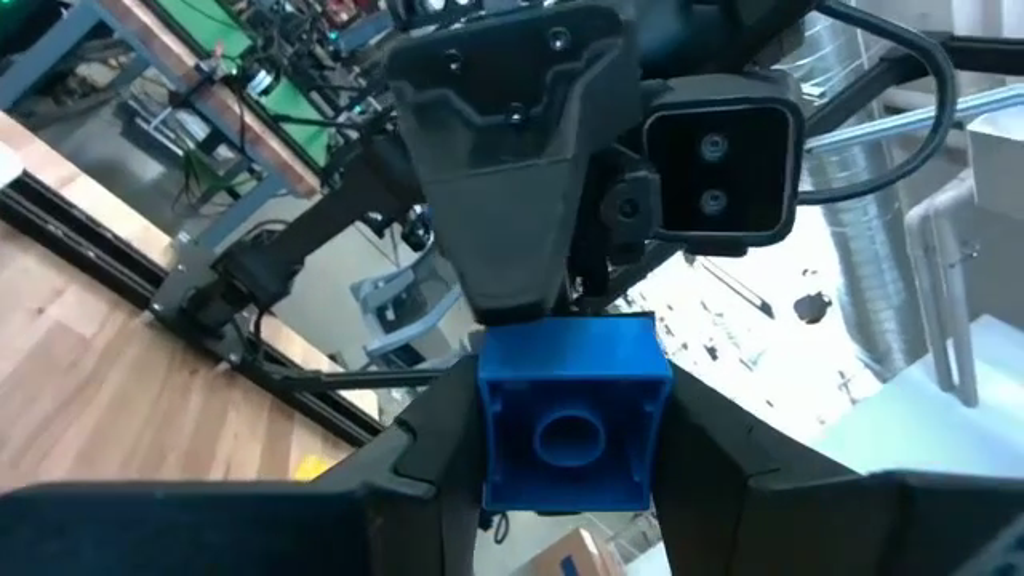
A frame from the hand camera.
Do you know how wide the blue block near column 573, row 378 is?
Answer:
About 3.0 cm
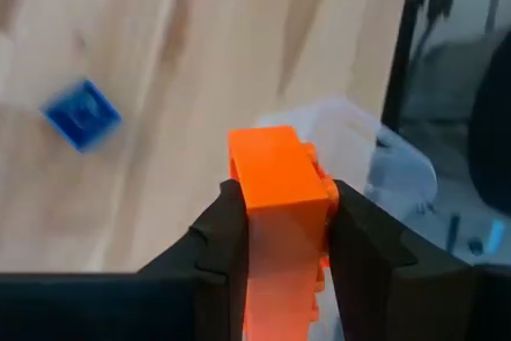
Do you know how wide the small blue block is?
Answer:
About 3.3 cm
